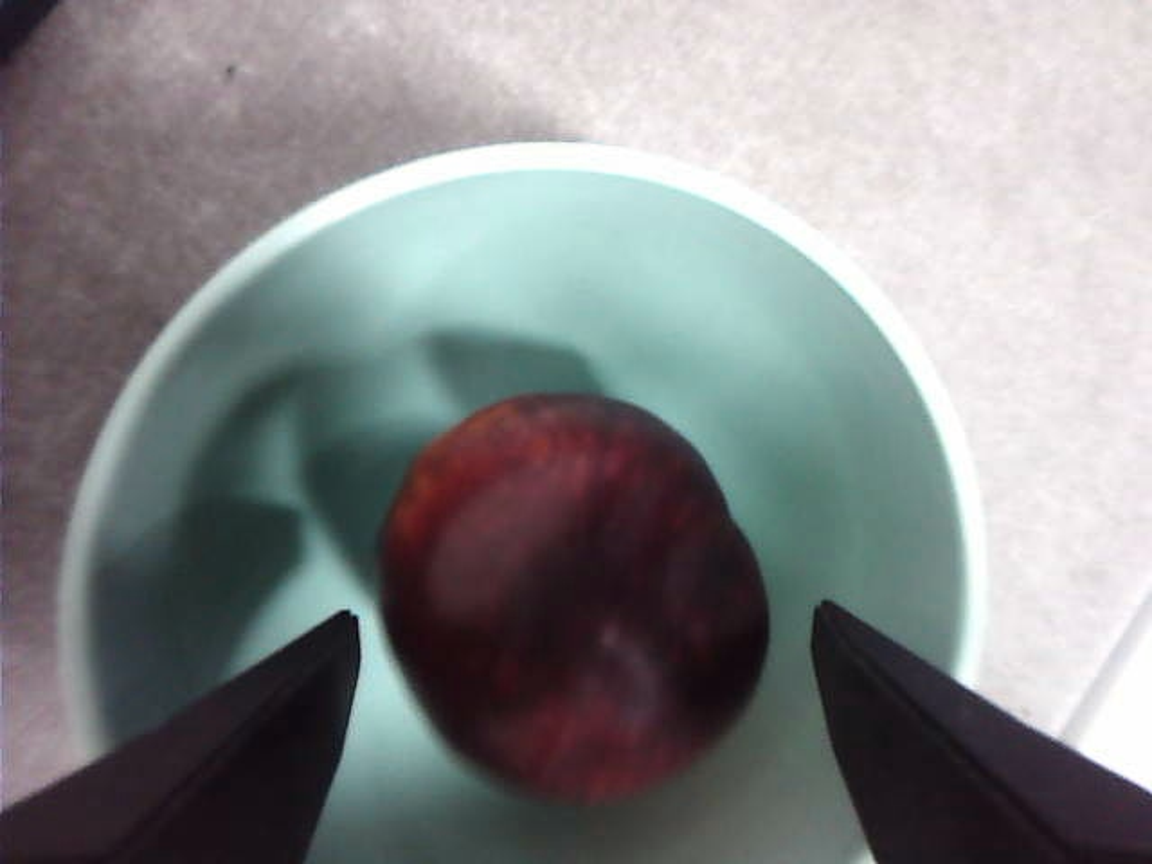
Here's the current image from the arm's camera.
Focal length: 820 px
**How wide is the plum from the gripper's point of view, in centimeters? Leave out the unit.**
5.0

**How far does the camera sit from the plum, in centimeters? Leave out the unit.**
10.4

